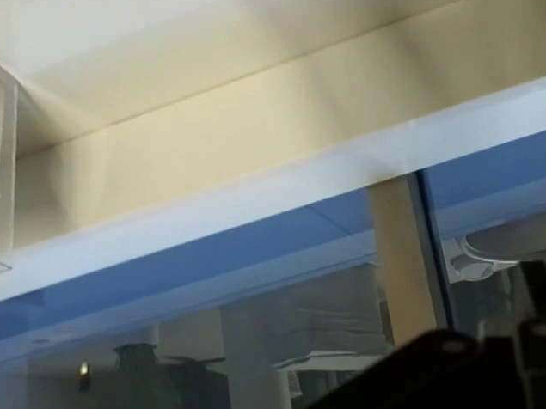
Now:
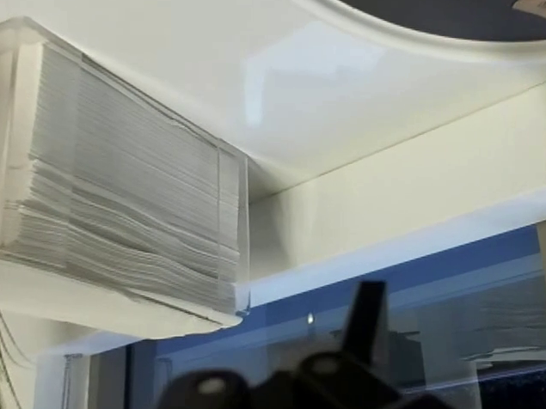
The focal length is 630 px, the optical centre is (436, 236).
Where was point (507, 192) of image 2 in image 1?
[340, 138]
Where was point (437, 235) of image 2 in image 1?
[257, 192]
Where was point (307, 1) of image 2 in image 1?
out of view
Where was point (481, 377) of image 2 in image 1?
[294, 386]
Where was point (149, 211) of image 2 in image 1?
out of view
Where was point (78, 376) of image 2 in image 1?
out of view
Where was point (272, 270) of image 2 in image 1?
[44, 234]
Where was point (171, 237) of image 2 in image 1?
out of view
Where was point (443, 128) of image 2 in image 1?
[268, 72]
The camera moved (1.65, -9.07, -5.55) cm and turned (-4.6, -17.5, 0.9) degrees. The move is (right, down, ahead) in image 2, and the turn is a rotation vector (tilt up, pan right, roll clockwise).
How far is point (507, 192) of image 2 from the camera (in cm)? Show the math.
In image 1: (340, 138)
Lens distortion: small
Corrected for the turn = (340, 138) rotated by (4.6, 17.5, -0.9) degrees = (532, 85)
Shift in y = 85 - 192 = -107 px
Pixels from centre = 85 - 236 = -151 px
Depth = (focal length * move down - pixels from centre * move ahead) / shift = (630 * (-9.07) - (-151) * (-5.55)) / (-107) = (-5714.1 - 838.05) / (-107) = -6552.15 / (-107) = 61.2 cm
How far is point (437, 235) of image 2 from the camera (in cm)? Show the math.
In image 1: (257, 192)
Lens distortion: small
Corrected for the turn = (257, 192) rotated by (4.6, 17.5, -0.9) degrees = (452, 144)
Shift in y = 144 - 235 = -91 px
Pixels from centre = 144 - 236 = -92 px
Depth = (focal length * move down - pixels from centre * move ahead) / shift = (630 * (-9.07) - (-92) * (-5.55)) / (-91) = (-5714.1 - 510.6) / (-91) = -6224.7 / (-91) = 68.4 cm
